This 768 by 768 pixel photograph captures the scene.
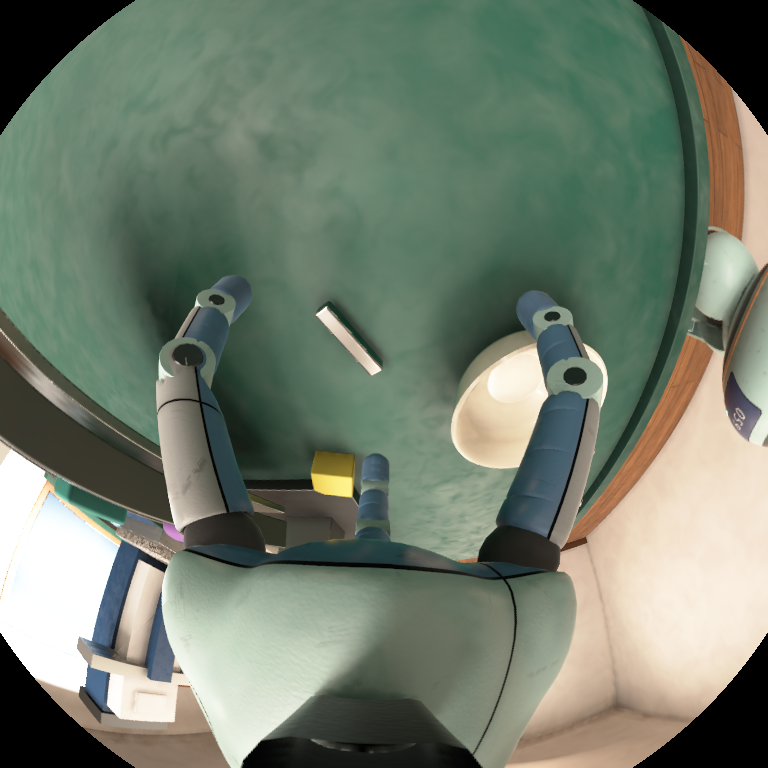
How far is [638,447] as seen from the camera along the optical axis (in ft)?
5.33

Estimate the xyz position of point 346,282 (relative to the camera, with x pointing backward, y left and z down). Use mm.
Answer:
(-177, 25, -69)

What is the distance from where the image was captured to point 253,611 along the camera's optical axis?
21 millimetres

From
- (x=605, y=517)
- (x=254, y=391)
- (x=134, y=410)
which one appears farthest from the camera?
(x=605, y=517)

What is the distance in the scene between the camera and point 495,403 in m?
0.23

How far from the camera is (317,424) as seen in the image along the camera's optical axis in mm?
265

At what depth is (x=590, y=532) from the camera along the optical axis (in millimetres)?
2990

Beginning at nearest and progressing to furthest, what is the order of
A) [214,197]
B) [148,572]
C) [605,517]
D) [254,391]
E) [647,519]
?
[214,197] < [254,391] < [148,572] < [647,519] < [605,517]

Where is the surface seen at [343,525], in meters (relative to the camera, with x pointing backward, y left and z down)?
(-0.384, 0.062, 0.218)

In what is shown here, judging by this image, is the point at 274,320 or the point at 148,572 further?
the point at 148,572

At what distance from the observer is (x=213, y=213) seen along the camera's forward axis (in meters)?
0.14

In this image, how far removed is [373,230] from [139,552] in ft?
4.96

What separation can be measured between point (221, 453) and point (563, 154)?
23.3cm

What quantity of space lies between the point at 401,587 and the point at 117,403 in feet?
1.50

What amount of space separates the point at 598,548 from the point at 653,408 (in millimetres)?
4472

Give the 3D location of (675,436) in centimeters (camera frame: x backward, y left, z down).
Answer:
(-148.5, -269.9, 48.6)

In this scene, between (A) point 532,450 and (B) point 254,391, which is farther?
(B) point 254,391

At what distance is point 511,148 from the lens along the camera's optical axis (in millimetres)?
113

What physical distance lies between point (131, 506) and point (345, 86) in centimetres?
26.8

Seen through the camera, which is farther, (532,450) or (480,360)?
(480,360)

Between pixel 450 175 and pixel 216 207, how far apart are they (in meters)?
0.16

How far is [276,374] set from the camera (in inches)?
8.95

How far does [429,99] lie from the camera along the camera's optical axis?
0.321ft
